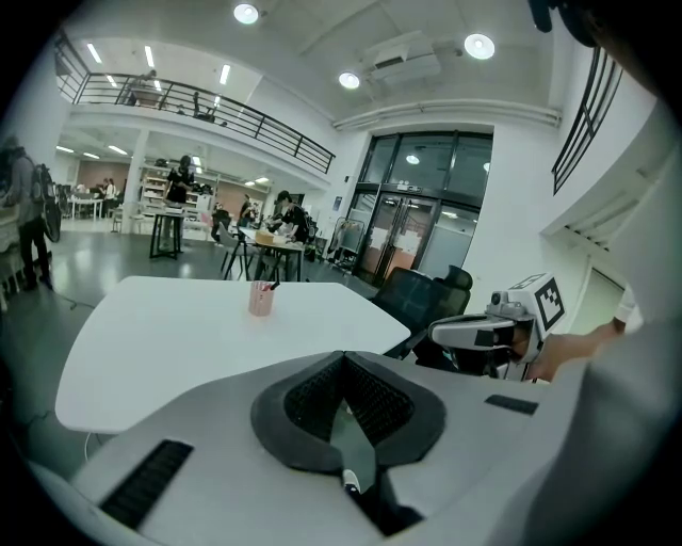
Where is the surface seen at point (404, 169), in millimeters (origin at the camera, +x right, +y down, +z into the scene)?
(1725, -2834, 3809)

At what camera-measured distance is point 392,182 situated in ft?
13.243

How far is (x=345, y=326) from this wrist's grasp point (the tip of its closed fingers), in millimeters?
545

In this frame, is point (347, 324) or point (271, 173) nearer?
point (347, 324)

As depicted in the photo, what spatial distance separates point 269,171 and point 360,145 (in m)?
3.023

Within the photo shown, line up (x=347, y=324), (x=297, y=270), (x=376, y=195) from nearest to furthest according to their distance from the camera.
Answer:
(x=347, y=324) < (x=297, y=270) < (x=376, y=195)

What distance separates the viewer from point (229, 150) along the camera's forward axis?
9.846 feet

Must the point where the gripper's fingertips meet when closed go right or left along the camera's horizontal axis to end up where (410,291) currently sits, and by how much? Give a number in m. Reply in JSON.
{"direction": "right", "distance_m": 0.546}

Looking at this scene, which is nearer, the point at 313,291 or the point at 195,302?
the point at 195,302

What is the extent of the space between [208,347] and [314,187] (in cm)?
578.9

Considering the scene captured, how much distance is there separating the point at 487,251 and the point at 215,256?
17.041ft

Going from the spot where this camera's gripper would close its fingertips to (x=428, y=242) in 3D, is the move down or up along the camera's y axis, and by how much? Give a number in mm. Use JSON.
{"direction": "up", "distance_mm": 732}

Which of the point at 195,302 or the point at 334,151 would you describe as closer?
the point at 195,302

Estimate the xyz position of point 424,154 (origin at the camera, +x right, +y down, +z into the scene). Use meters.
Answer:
(2.202, -3.134, 3.419)

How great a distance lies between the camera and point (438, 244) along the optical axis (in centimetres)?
324.7

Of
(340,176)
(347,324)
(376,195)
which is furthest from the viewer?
(340,176)

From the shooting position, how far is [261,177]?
5.068 m

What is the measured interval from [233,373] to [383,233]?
4.253 metres

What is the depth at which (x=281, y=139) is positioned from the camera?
12.175 feet

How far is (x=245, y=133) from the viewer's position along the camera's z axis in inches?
119.85

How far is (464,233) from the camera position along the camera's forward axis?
9.519 ft

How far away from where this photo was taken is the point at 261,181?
5377 millimetres

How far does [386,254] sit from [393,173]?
2365 millimetres

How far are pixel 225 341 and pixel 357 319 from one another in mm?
530

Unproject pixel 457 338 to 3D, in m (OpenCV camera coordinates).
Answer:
(0.139, 0.079, 0.160)

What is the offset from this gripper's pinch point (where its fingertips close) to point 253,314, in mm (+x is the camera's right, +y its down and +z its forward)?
(-313, 91, 398)

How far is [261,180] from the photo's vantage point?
5.270 meters
